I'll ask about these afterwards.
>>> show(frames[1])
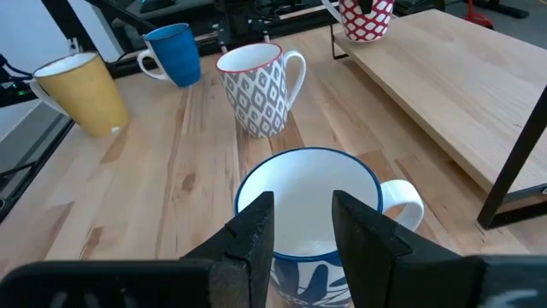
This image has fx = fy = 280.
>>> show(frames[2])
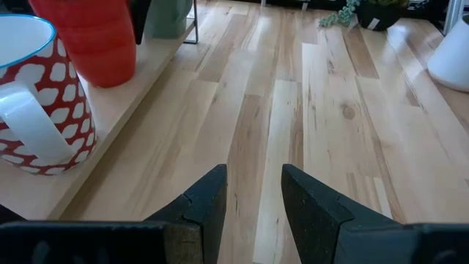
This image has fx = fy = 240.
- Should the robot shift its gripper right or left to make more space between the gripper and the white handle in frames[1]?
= left
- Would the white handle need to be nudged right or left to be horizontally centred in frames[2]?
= right
